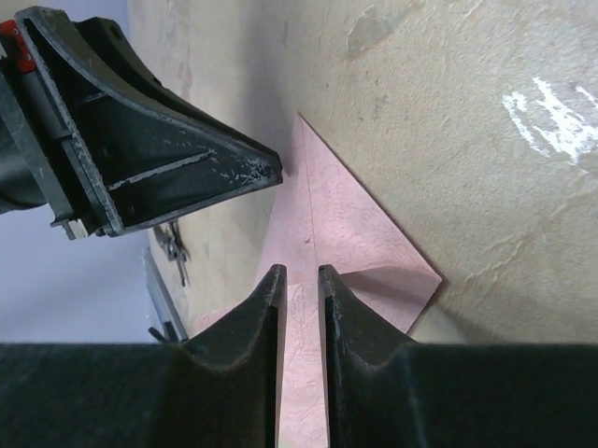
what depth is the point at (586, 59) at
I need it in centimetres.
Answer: 8.6 centimeters
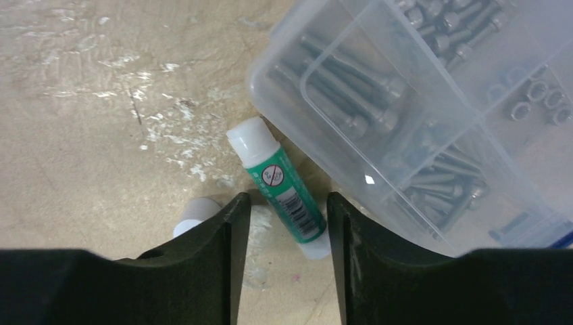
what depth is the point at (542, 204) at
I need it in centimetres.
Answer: 16.6 centimeters
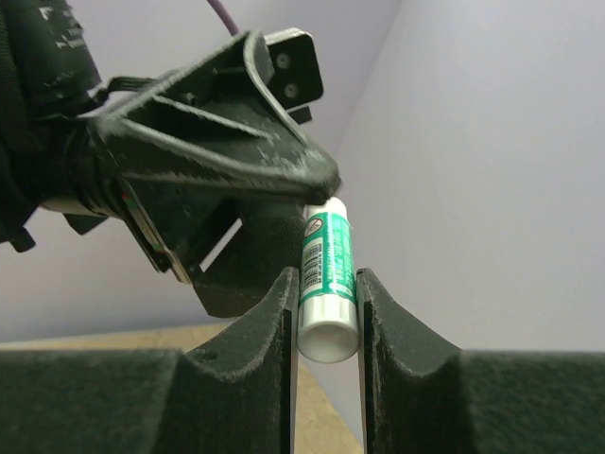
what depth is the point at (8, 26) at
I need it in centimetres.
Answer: 19.0 centimeters
